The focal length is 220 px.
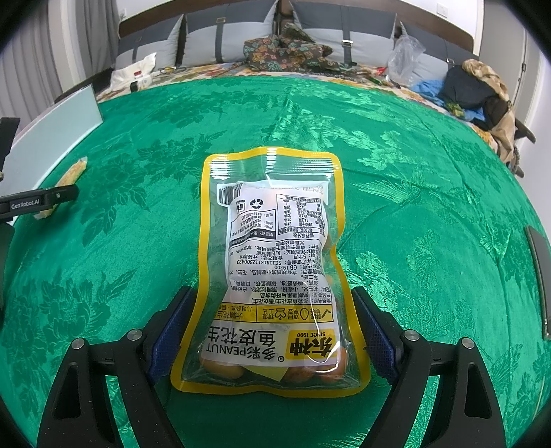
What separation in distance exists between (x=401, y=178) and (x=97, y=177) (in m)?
0.34

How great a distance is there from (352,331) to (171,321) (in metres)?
0.09

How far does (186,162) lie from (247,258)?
14.2 centimetres

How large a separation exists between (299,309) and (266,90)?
0.39 m

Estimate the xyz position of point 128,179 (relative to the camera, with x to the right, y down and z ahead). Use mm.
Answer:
(-155, -49, 192)

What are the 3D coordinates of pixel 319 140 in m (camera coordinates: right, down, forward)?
(0.049, -0.093, 0.230)

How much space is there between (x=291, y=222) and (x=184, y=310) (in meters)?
0.08

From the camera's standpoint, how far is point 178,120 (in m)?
0.28

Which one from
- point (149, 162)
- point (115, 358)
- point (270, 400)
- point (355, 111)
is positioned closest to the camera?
point (115, 358)

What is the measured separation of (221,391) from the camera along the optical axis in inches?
3.25

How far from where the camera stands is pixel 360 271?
0.426ft

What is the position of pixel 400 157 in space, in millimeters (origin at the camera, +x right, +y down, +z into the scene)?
(146, -79, 219)

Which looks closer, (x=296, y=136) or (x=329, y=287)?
(x=329, y=287)

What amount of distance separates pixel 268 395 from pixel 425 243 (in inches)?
5.96

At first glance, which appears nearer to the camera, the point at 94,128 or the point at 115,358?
the point at 115,358

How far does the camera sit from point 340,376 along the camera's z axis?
8.2 cm

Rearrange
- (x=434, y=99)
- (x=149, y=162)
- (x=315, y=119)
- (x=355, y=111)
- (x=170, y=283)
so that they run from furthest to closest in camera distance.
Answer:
(x=434, y=99) → (x=355, y=111) → (x=315, y=119) → (x=149, y=162) → (x=170, y=283)

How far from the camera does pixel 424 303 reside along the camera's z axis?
0.11 metres

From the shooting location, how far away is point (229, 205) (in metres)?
0.14

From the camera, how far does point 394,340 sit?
0.221 feet

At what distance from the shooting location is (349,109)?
301 millimetres

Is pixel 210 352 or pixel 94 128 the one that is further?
pixel 94 128

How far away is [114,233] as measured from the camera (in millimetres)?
147
